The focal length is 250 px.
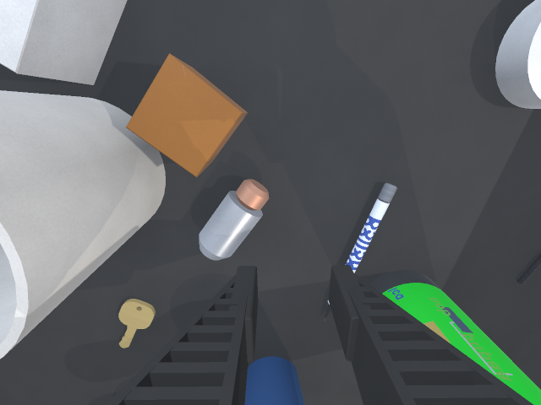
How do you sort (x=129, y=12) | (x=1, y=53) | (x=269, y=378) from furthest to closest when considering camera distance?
(x=269, y=378)
(x=129, y=12)
(x=1, y=53)

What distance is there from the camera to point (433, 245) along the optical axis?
184mm

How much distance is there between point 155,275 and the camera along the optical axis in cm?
18.7

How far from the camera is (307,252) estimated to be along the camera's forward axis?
7.24 inches

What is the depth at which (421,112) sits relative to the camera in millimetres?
153

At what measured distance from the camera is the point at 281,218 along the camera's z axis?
17.4cm

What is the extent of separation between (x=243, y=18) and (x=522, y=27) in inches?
5.67

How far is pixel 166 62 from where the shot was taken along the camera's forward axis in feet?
0.352

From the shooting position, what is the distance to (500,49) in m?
0.142

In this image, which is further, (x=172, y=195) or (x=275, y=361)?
(x=275, y=361)

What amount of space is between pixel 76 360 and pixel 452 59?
34.8 centimetres

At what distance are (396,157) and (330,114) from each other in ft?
0.169

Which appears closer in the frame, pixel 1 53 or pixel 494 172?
pixel 1 53

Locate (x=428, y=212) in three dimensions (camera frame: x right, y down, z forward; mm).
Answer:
(109, 7, 175)

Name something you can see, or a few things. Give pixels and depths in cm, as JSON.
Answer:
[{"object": "pen", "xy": [368, 230], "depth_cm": 17.0}, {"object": "cube", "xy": [185, 116], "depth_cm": 11.5}, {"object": "key", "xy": [134, 318], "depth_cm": 19.7}, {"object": "plug", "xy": [232, 220], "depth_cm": 14.7}]

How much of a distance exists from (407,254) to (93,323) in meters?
0.247

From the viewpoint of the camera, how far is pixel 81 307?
196 mm

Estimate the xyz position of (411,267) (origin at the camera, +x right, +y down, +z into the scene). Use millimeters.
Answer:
(105, 49, 190)
